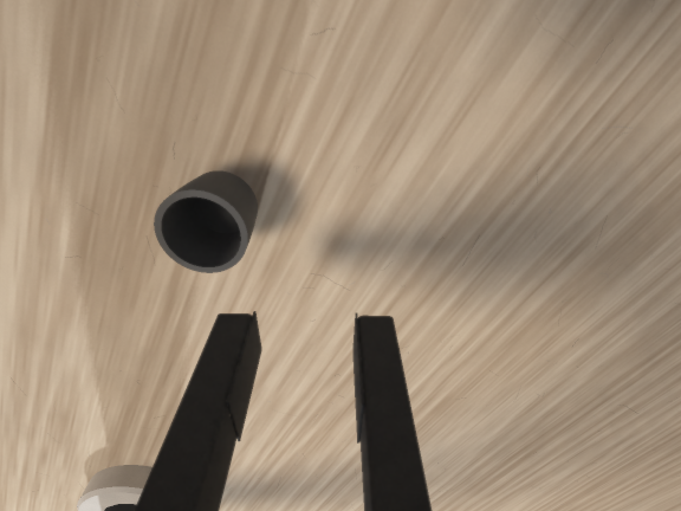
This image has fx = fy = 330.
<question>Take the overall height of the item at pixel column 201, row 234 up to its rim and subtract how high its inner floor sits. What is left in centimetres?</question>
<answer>3.2</answer>
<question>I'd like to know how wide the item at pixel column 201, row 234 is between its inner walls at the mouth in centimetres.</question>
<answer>3.2</answer>
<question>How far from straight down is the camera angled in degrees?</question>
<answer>29</answer>
